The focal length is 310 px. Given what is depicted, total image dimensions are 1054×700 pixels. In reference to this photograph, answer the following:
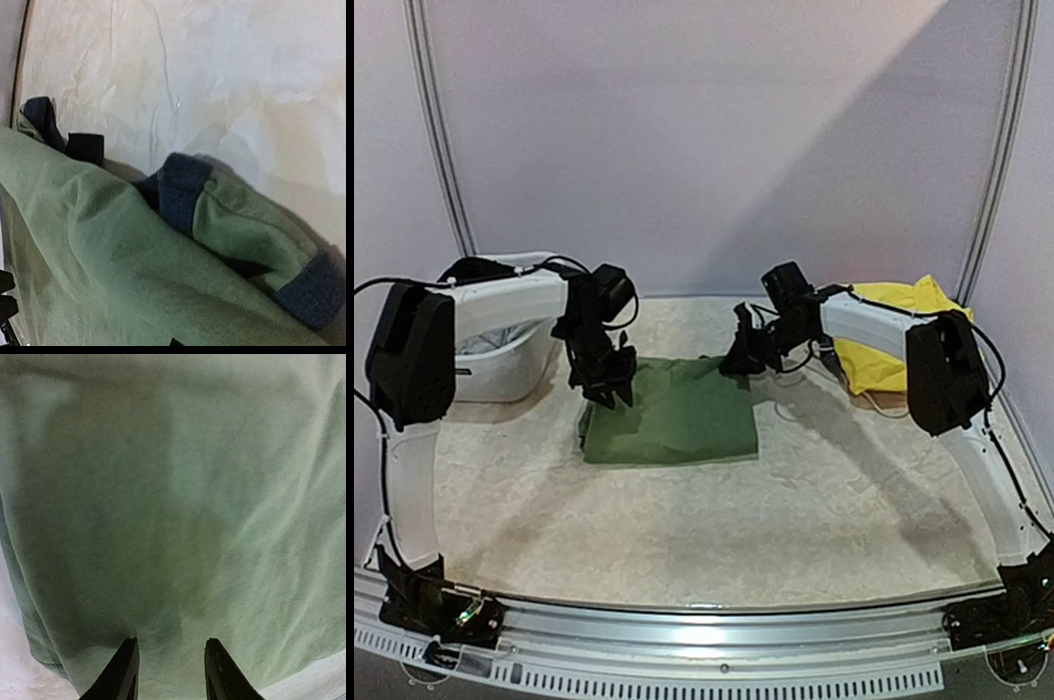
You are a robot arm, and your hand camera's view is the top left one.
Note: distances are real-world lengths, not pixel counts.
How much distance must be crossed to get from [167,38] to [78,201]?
3.33 inches

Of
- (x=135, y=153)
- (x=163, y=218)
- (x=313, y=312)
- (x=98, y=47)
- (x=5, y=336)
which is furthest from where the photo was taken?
(x=5, y=336)

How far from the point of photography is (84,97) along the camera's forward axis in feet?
0.647

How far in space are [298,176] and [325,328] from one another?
0.052 metres

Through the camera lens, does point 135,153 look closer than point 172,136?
No

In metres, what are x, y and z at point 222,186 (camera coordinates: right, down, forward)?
(0.017, 0.005, 0.106)

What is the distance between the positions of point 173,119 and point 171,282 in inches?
2.73

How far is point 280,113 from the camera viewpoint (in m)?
0.097

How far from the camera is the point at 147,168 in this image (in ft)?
0.493

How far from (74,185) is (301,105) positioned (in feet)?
0.350

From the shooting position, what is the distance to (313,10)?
0.274 feet

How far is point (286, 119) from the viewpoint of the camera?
0.313ft

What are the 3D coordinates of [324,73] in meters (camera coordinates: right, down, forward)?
(0.045, -0.030, 0.084)

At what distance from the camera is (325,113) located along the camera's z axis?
85 mm

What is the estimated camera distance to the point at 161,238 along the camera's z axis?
110 mm

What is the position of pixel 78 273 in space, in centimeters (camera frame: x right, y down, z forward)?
(-5.8, 6.1, 18.1)

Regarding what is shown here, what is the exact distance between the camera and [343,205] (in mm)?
83

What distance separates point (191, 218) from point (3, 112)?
1.060ft

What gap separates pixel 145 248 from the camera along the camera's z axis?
11.0cm

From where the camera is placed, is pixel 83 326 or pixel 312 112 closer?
pixel 312 112

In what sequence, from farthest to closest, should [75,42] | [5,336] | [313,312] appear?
[5,336]
[75,42]
[313,312]
